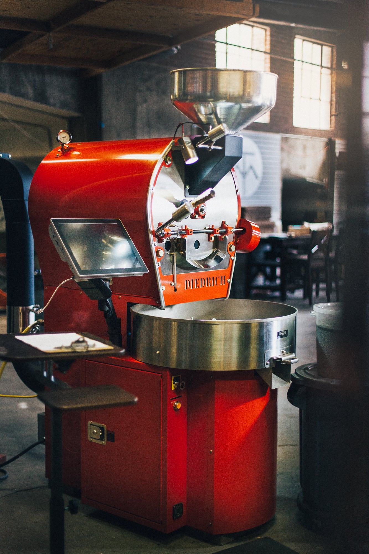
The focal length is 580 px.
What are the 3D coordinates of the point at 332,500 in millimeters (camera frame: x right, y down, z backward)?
(205, 309, -797)

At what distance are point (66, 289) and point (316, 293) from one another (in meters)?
6.41

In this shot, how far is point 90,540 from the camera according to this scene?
7.86ft

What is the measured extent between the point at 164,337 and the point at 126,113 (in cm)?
606

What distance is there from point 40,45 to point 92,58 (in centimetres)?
88

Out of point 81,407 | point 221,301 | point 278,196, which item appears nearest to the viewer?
point 81,407

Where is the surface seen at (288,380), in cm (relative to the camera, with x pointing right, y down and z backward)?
(43, 43, -239)

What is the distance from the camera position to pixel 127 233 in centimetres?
229

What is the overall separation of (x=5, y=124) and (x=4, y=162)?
443 cm

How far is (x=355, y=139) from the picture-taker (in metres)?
0.71

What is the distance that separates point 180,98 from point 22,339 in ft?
3.82

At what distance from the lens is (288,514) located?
2.64 m

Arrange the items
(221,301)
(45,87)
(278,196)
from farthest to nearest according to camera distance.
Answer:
(278,196) → (45,87) → (221,301)

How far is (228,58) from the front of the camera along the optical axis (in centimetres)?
1030

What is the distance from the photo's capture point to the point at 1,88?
599 centimetres

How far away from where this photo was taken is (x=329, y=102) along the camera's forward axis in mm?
12062

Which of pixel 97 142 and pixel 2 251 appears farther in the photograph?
pixel 2 251

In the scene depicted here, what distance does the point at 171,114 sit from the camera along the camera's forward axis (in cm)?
865

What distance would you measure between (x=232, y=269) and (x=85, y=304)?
2.39ft

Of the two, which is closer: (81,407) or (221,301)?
(81,407)

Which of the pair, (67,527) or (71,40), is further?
(71,40)

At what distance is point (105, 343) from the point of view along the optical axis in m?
1.78

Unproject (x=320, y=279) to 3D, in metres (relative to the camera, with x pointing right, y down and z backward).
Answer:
(2.02, 0.04, -8.54)
